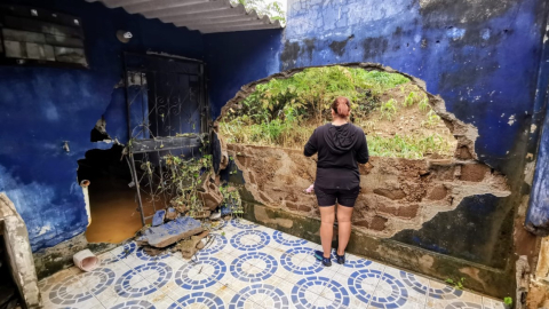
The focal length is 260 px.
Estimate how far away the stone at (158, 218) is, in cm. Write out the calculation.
Edge pixels: (158, 210), (158, 225)
True size ≈ 24.4 cm
Apparent size = 225 − 210 = 15 px
Distance from the camera = focal length × true size / apparent size = 260 × 24.4 / 15 = 422.9 cm
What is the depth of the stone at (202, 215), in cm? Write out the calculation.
Edge pixels: (192, 216), (210, 213)
True size ≈ 29.8 cm
Apparent size = √((210 − 192)² + (216 − 213)²) = 18 px
Distance from the camera = focal length × true size / apparent size = 260 × 29.8 / 18 = 430.4 cm
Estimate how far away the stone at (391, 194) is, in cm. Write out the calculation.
Edge pixels: (374, 192), (405, 193)
True size ≈ 38.7 cm
Apparent size = √((405 − 374)² + (193 − 192)²) = 31 px
Distance from the camera = focal length × true size / apparent size = 260 × 38.7 / 31 = 324.6 cm
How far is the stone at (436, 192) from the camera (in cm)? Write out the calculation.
Edge pixels: (428, 193), (447, 193)
True size ≈ 21.4 cm
Apparent size = 447 − 428 = 19 px
Distance from the camera = focal length × true size / apparent size = 260 × 21.4 / 19 = 292.8 cm
